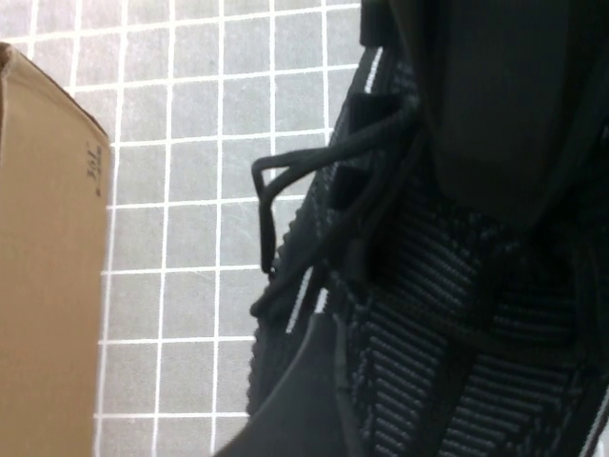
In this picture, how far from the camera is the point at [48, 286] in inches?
13.1 in.
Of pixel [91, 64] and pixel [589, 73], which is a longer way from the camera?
Pixel [91, 64].
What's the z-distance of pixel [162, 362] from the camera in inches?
15.2 in.
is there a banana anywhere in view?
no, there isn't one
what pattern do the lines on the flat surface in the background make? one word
grid
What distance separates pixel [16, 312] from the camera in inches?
11.8 in.
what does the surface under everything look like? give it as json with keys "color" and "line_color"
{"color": "grey", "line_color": "white"}
